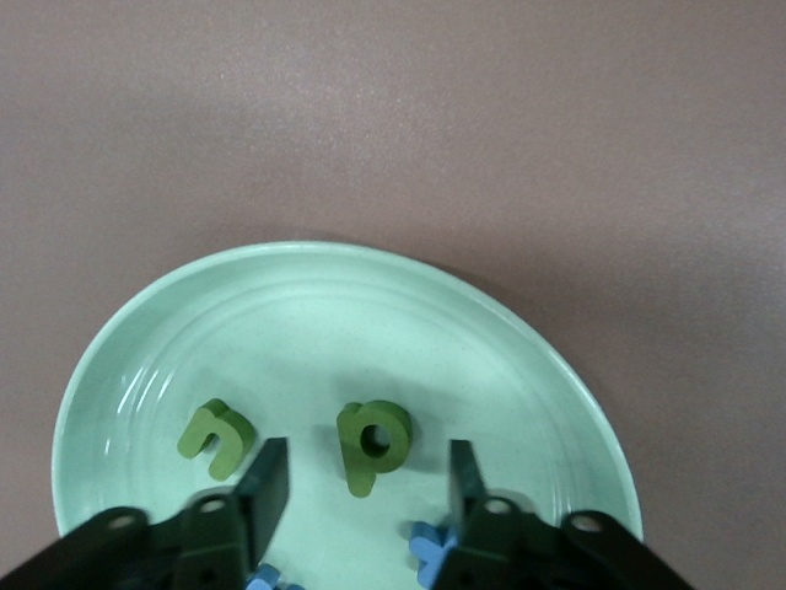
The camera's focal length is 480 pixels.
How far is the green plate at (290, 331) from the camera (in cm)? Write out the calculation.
Actual size ≈ 17.4 cm
Edges: (59, 416), (603, 416)
Apparent size = 603 − 59 = 544 px
Distance from the camera = focal length × actual size / apparent size = 480 × 17.4 / 544 = 15.4 cm
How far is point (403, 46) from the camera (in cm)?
14.6
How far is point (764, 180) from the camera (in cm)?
13.8
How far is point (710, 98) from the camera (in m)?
0.136
